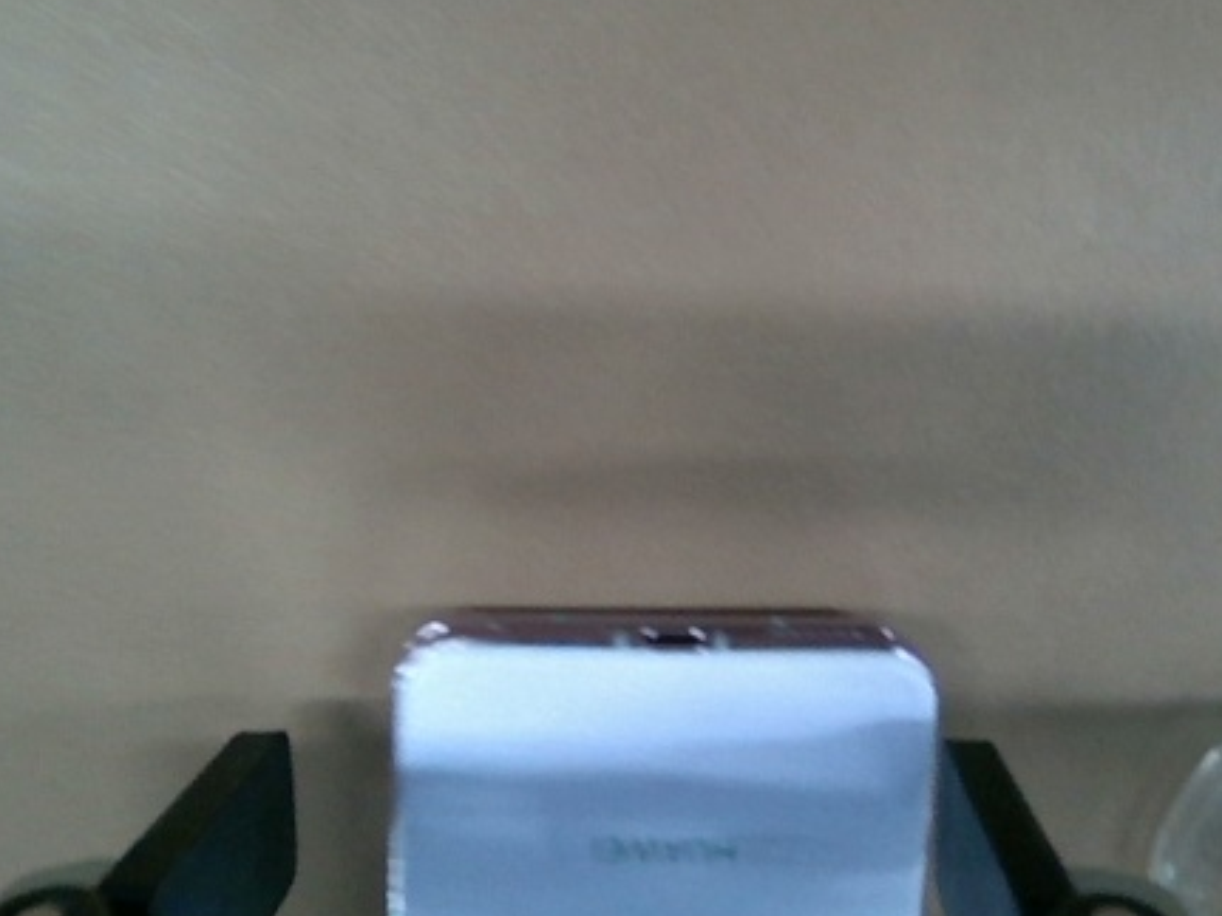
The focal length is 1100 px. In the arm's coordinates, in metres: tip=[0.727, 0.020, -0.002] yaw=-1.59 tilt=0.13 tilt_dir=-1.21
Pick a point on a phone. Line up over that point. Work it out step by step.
Phone: pixel (664, 835)
Where the gripper would land: (626, 766)
Gap right in the picture ~ 0.004 m
Gap up in the picture ~ -0.004 m
Picture right, in the arm's axes = (cos(yaw), sin(yaw)) = (cos(-1.59), sin(-1.59)) = (-0.019, -1.000)
Picture up, in the arm's axes = (-sin(yaw), cos(yaw)) = (1.000, -0.019)
Move = gap right * picture right + gap up * picture up = 0.004 * (-0.019, -1.000) + (-0.004) * (1.000, -0.019) = (-0.004, -0.004) m
New position = tip + move = (0.727, 0.020) + (-0.004, -0.004) = (0.723, 0.016) m
Distance to move = sqrt((-0.004)**2 + (-0.004)**2) = 0.006 m
Lined up to begin with (within 0.02 m)? 0.006 < 0.02, so yes
